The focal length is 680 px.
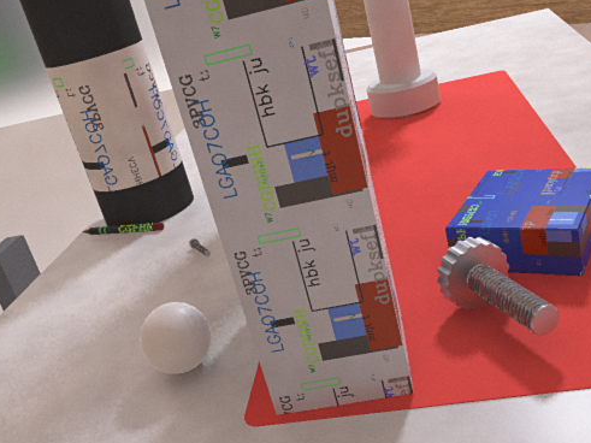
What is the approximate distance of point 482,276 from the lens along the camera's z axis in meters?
0.355

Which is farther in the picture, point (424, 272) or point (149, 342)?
point (424, 272)

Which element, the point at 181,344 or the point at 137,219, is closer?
the point at 181,344

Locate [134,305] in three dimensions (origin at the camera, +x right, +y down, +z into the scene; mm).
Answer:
(-114, 59, 482)

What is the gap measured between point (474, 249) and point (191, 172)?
0.442m

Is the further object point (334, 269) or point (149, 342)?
point (149, 342)

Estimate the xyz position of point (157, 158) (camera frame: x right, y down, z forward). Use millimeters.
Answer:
(-124, -57, 612)

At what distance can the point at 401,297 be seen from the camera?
0.403m

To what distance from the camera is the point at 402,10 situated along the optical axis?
703mm

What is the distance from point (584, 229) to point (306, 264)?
6.89 inches

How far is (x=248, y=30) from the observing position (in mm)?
258

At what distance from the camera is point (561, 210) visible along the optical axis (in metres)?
0.390

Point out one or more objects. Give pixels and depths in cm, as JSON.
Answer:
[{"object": "box", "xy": [536, 217], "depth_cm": 38.9}, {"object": "bolt", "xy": [482, 277], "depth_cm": 35.3}, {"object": "pen", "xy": [125, 229], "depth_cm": 61.7}]

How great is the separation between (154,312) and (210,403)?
60 mm

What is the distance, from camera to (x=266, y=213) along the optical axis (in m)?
0.288

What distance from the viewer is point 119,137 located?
0.591 m

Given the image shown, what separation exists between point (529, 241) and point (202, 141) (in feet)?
0.667

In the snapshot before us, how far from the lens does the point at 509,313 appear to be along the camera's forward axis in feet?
1.087
